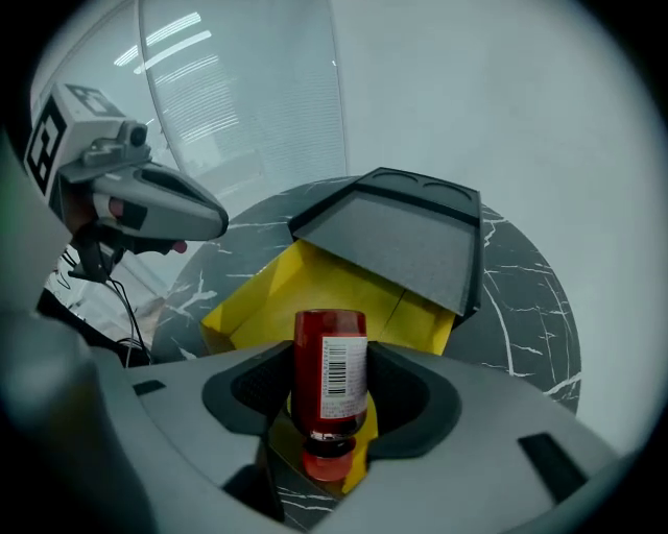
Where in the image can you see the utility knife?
no utility knife visible

Does the photo show a small red bottle? True or false?
true

